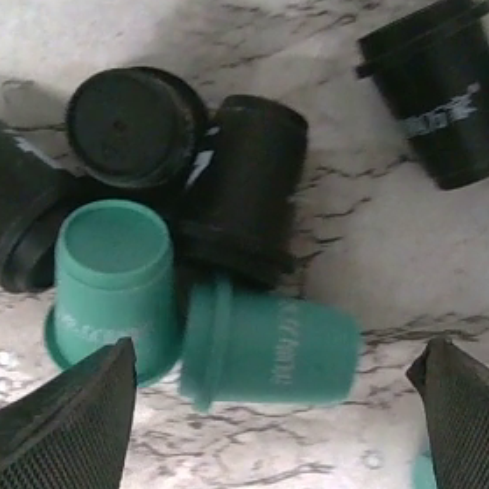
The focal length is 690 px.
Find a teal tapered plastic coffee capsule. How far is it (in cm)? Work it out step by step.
Position in the image: (116, 279)
Endpoints: (57, 282), (176, 298)
Size in pixels = sqrt((176 - 57)^2 + (298 - 282)^2) = 120 px
Actual size: about 2.7 cm
Distance = focal length * actual size / size in pixels = 690 * 2.7 / 120 = 15.5 cm
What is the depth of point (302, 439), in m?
0.198
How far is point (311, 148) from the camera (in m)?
0.192
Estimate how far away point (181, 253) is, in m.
0.163
